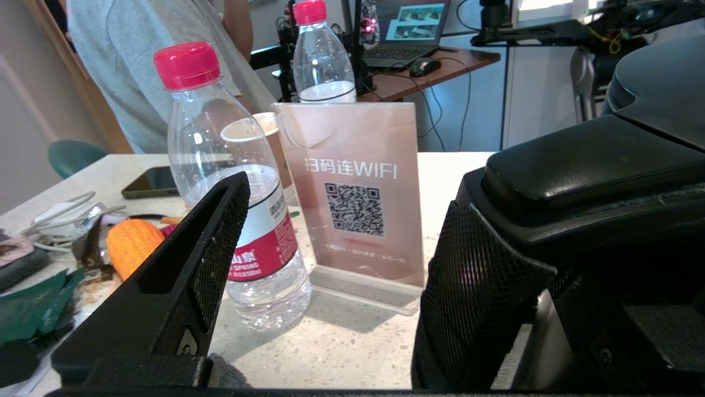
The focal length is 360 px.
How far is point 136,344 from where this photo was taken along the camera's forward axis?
0.07 meters

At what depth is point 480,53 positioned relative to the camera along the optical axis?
3.598 feet

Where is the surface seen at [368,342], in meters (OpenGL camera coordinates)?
(0.011, -0.103, -0.263)

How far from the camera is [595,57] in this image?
1060 millimetres

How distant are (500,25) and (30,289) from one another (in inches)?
49.87

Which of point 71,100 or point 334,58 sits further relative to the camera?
point 71,100

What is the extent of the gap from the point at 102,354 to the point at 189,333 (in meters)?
0.02

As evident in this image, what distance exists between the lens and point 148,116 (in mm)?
741

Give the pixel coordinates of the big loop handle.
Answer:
[584, 176]

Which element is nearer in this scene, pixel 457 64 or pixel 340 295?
pixel 340 295

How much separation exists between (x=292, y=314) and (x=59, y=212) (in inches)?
13.57

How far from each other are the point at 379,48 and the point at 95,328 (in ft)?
4.28

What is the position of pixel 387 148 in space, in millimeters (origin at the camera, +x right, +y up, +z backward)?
(22, 35, -230)

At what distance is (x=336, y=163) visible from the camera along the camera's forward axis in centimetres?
25.4

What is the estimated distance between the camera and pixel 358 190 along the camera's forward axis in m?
0.26

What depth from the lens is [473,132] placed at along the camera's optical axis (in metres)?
1.63

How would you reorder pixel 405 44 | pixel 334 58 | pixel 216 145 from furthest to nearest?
pixel 405 44, pixel 334 58, pixel 216 145

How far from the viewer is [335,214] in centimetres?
28.4
